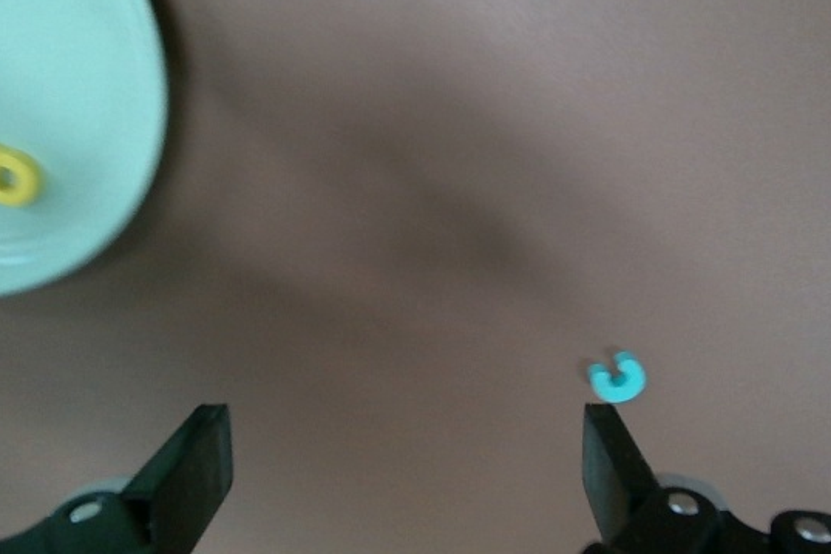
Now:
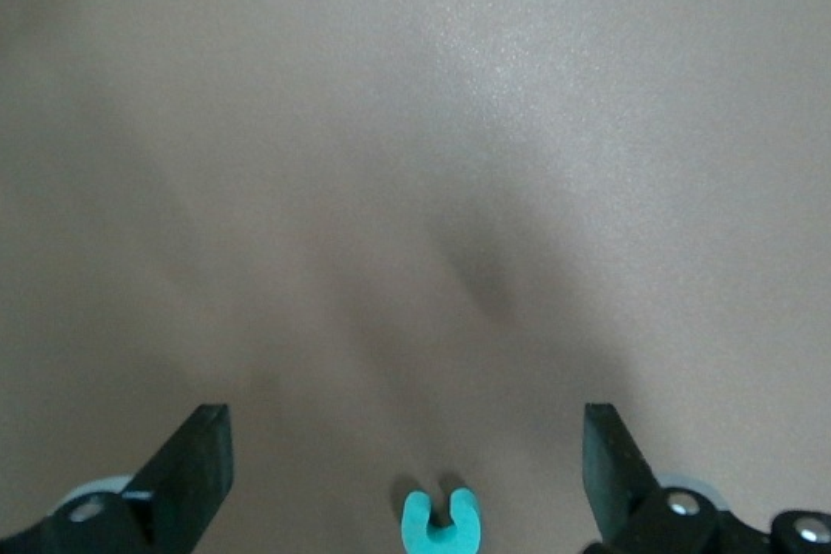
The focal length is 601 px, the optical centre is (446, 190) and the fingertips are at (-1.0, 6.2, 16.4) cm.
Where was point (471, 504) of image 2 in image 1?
[632, 358]
